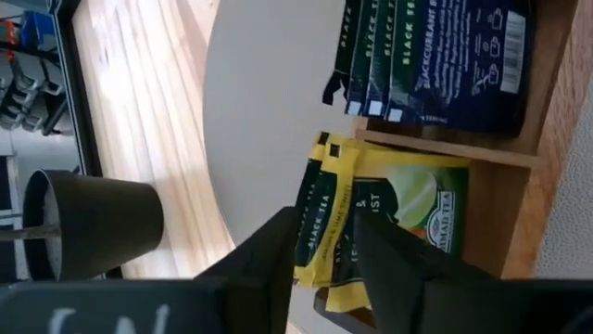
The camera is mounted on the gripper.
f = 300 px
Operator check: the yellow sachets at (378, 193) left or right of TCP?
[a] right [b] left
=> [a]
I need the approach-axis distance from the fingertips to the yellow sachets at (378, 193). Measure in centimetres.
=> 1.4 centimetres.
